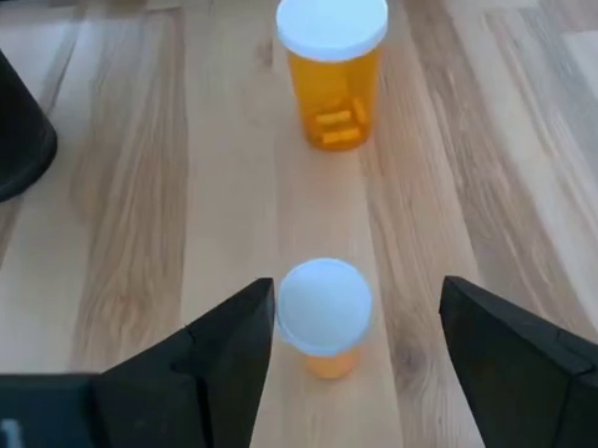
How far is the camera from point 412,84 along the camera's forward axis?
228mm

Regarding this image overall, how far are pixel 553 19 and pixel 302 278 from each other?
249 millimetres

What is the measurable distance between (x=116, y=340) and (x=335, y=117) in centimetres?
14.0

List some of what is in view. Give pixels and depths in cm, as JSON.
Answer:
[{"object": "larger orange bottle", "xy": [333, 69], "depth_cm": 16.4}, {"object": "white cap", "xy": [325, 315], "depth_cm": 10.8}]

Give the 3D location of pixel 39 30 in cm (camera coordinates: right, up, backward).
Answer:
(-18.5, 13.8, -29.7)

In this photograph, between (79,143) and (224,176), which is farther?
(79,143)

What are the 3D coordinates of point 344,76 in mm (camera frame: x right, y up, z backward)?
(19, 62, -168)

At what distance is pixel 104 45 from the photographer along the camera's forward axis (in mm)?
280

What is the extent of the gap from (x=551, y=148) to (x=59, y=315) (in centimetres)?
24.8

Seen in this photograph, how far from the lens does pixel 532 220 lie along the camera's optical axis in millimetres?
178

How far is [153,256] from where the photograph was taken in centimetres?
19.4

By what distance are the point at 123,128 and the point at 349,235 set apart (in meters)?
0.15

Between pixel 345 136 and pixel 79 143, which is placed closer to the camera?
pixel 345 136

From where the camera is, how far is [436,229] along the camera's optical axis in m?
0.18

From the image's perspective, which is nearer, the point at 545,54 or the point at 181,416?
the point at 181,416

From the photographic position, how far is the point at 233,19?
27.8 centimetres

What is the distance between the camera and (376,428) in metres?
0.15

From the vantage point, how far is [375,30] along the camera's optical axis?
156 mm
